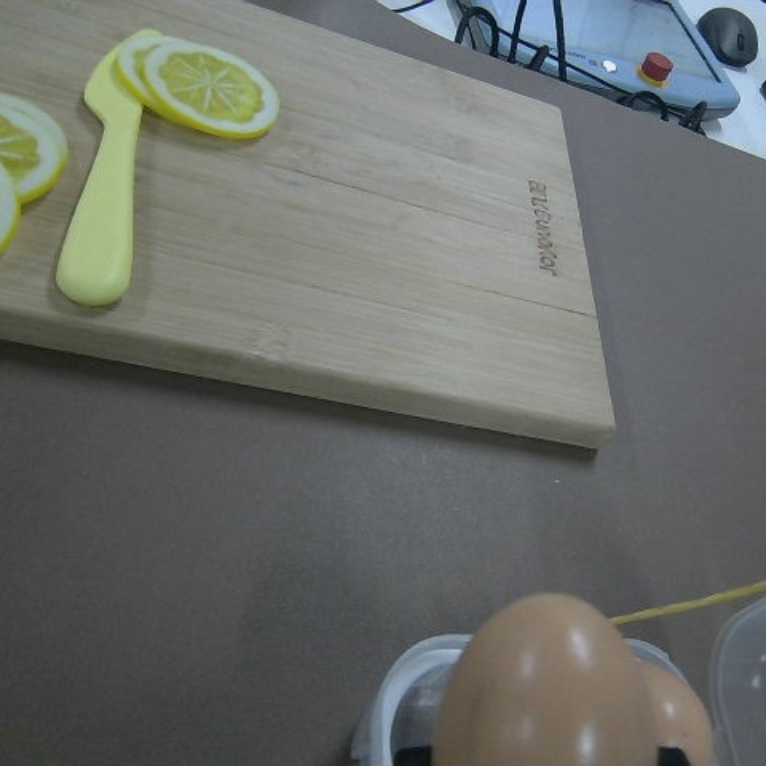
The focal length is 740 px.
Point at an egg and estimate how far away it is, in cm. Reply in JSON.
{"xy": [544, 690], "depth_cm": 14.3}
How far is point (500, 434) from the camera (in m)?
0.307
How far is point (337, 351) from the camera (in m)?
0.280
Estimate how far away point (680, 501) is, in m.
0.322
